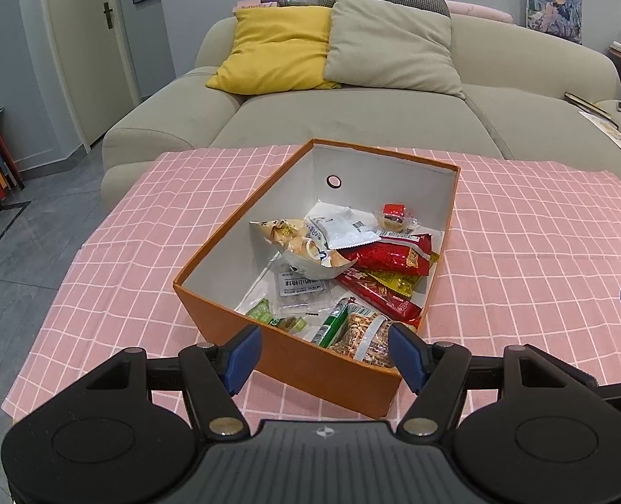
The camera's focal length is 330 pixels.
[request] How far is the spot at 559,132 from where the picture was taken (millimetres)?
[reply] Its depth is about 719 millimetres.
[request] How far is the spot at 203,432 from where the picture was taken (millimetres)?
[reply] Its depth is about 59 millimetres.
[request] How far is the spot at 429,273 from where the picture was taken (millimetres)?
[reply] Its depth is about 396 millimetres.
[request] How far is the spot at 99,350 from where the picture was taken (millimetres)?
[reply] Its depth is about 355 millimetres.
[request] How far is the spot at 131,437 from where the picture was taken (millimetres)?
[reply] Its depth is about 52 millimetres.
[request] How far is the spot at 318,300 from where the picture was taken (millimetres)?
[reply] Its depth is about 378 millimetres.
